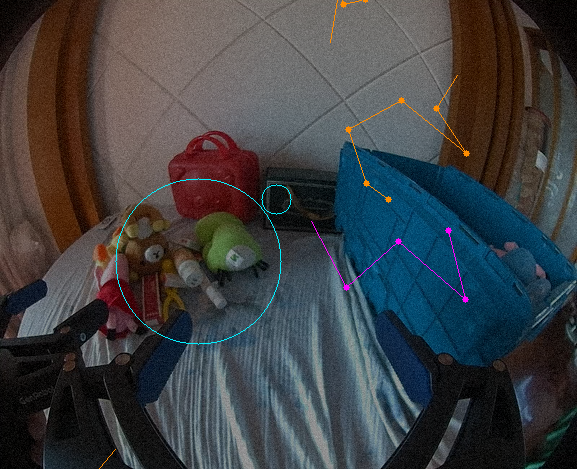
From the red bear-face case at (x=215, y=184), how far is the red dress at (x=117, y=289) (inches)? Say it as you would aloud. Fifteen inches
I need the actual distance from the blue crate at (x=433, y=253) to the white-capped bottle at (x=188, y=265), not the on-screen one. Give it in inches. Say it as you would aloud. Eighteen inches
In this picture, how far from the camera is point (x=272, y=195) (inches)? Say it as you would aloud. Twenty-five inches
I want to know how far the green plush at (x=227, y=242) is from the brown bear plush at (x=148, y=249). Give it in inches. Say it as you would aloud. Seven inches
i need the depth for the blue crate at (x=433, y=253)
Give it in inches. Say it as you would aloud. Eight inches
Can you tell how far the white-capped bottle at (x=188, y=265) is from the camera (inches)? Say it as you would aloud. Eighteen inches
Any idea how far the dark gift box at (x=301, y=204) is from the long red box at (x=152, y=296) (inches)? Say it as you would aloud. Nineteen inches
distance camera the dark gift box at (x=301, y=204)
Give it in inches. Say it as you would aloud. Twenty-six inches
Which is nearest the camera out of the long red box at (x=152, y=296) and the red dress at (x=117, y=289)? The red dress
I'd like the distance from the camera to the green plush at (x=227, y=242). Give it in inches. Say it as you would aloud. Nineteen inches
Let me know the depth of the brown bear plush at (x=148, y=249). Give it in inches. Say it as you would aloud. Seventeen inches
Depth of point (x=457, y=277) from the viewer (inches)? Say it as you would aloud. Seven inches
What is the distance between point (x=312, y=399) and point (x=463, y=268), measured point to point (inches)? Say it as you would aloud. Twelve inches
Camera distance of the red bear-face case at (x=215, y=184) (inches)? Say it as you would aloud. Twenty-three inches
